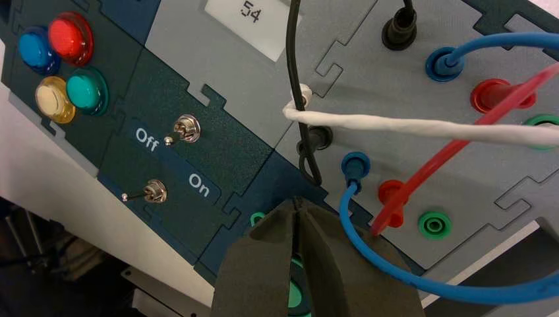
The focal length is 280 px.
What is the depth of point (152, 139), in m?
0.180
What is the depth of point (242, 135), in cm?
15.7
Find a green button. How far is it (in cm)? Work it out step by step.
Position in the image: (82, 89)
Opposite edges: (83, 74), (83, 109)
Apparent size = 109 − 74 = 35 px
Real size ≈ 2.2 cm
Distance from the camera = focal length × real size ÷ apparent size = 280 × 2.2 ÷ 35 = 17.6 cm
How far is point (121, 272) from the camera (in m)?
0.496
